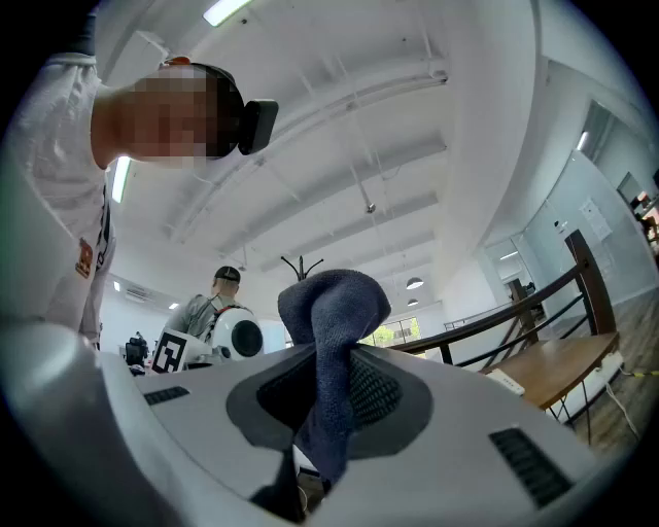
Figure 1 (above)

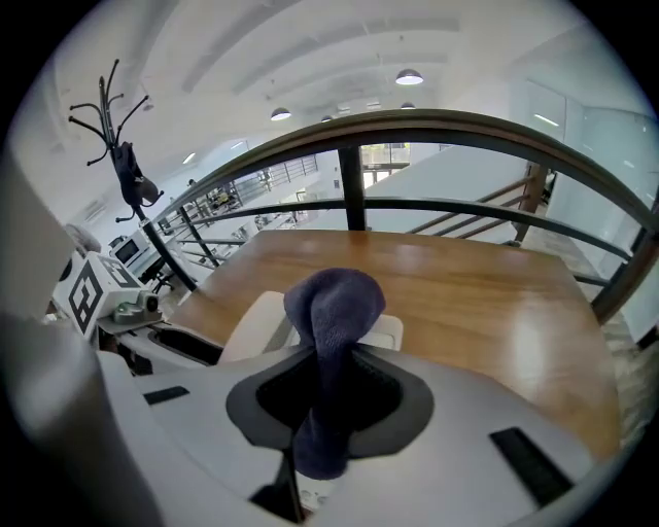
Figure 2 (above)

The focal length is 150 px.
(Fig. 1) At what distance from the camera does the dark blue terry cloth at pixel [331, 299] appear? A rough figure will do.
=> 0.1 metres
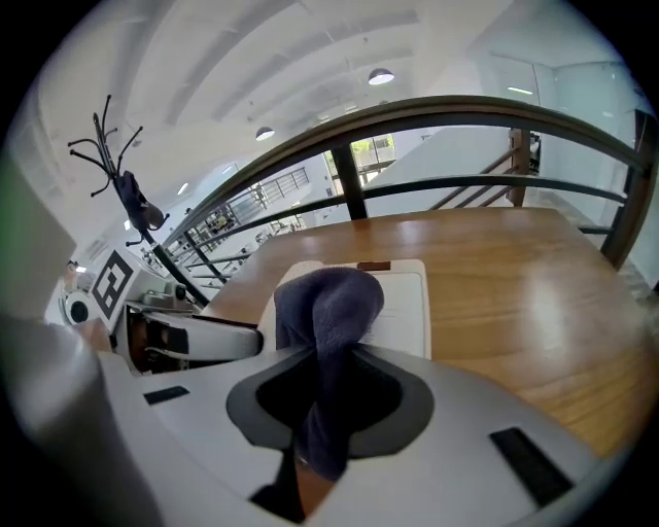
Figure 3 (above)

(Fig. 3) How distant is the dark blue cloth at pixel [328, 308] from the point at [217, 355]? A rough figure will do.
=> 0.1 metres
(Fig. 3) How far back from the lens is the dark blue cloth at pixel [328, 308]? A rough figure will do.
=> 0.1 metres
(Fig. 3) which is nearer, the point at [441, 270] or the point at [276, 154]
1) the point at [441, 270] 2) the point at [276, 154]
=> 1)
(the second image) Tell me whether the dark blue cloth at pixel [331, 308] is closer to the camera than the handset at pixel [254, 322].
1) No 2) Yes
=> 2)
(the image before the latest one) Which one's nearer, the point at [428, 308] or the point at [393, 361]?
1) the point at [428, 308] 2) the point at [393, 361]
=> 2)
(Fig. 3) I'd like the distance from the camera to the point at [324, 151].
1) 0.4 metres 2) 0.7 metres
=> 1)
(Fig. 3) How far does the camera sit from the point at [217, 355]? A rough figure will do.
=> 0.1 metres
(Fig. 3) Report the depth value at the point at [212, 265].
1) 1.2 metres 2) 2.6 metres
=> 1)
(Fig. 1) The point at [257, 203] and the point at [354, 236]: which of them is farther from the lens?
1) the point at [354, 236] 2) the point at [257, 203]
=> 1)
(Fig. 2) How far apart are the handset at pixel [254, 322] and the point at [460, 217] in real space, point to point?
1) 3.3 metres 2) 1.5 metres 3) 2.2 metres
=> 3)
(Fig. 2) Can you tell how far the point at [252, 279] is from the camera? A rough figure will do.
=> 0.4 metres
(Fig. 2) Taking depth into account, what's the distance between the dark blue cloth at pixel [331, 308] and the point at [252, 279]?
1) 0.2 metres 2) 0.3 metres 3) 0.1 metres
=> 2)
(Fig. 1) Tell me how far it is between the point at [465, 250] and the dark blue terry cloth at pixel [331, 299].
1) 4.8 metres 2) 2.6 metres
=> 1)
